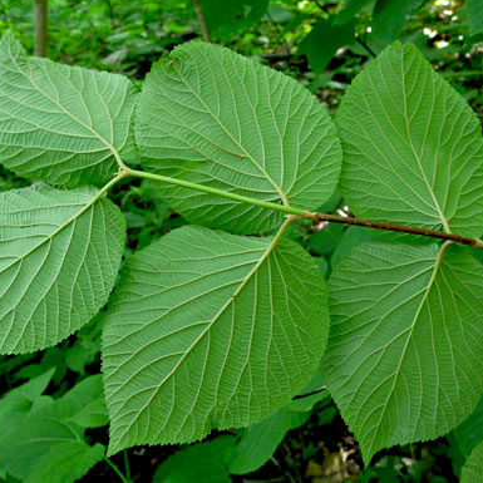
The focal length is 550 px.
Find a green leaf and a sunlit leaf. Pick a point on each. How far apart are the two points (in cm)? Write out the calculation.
Green leaf: at (208, 334), depth ~ 36.8 cm
Sunlit leaf: at (25, 270), depth ~ 37.4 cm
Gap in the image plane ~ 13.1 cm
Depth gap = 37.4 - 36.8 = 0.6 cm
Total distance = sqrt(gap in the image plane**2 + depth gap**2) = sqrt(13.1**2 + 0.6**2) = 13.1 cm
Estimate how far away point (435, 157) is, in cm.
39.1
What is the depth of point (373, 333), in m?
0.39
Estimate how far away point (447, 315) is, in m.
0.39
